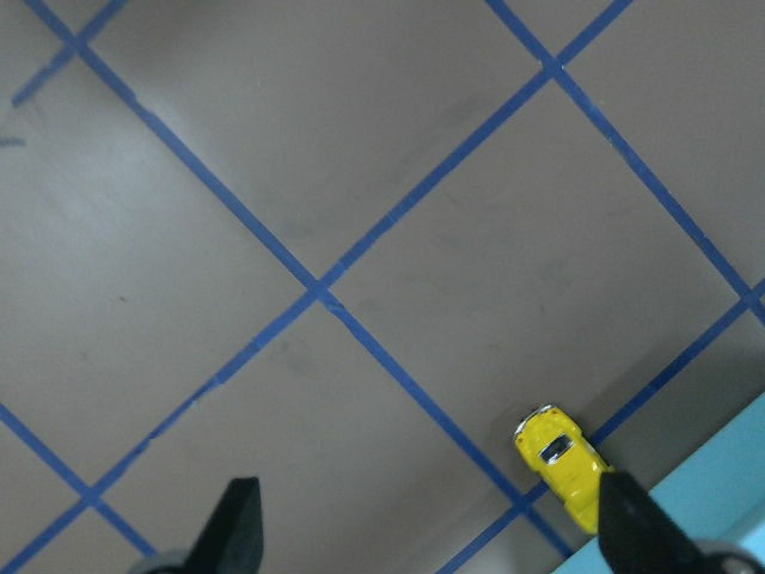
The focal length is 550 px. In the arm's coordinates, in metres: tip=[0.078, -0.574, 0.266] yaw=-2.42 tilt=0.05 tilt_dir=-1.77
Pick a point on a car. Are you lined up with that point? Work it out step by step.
Car: at (551, 443)
Spot straight below the gripper: (388, 341)
Gap right in the image: about 0.118 m
Gap up in the image: about -0.075 m
Image right, in the arm's axes = (cos(yaw), sin(yaw)) = (cos(-2.42), sin(-2.42)) = (-0.751, -0.661)
Image up, in the arm's axes = (-sin(yaw), cos(yaw)) = (0.661, -0.751)
Move = gap right * image right + gap up * image up = 0.118 * (-0.751, -0.661) + (-0.075) * (0.661, -0.751) = (-0.138, -0.022) m
New position = tip + move = (0.078, -0.574) + (-0.138, -0.022) = (-0.060, -0.596) m
Distance to move = sqrt((-0.138)^2 + (-0.022)^2) = 0.140 m
Lined up (within 0.02 m)? 0.140 >= 0.02, so no
